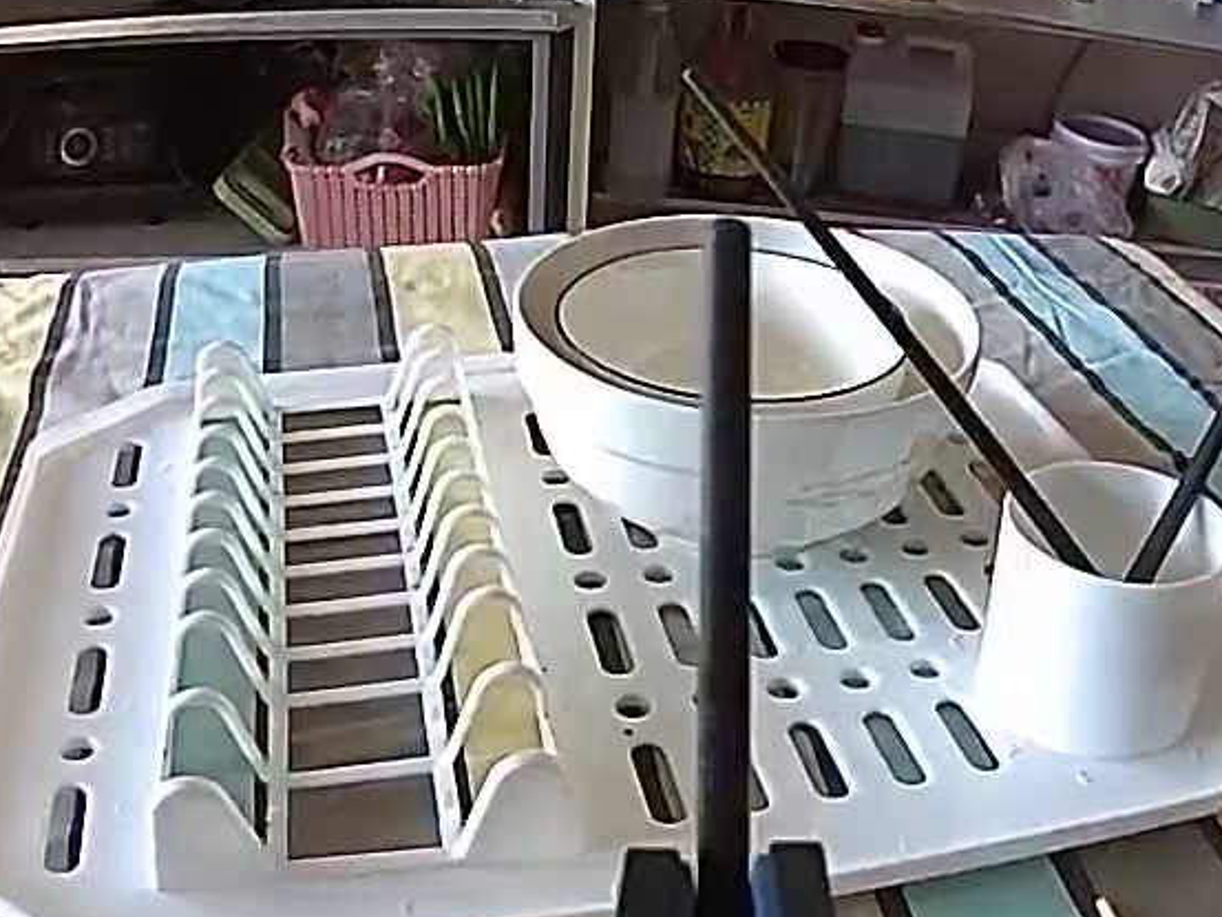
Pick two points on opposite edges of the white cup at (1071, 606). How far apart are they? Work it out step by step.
Real size: about 6.2 cm
Endpoints: (990, 592), (1221, 632)
Apparent size = sqrt((1221 - 990)^2 + (632 - 592)^2) = 234 px
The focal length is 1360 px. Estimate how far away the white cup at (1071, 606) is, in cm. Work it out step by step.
Depth = focal length * real size / apparent size = 1360 * 6.2 / 234 = 36.0 cm
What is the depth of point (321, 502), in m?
0.435
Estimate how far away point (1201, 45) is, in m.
1.189
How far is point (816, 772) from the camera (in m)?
0.348
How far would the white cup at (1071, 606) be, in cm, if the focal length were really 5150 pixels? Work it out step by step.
Depth = focal length * real size / apparent size = 5150 * 6.2 / 234 = 136.5 cm
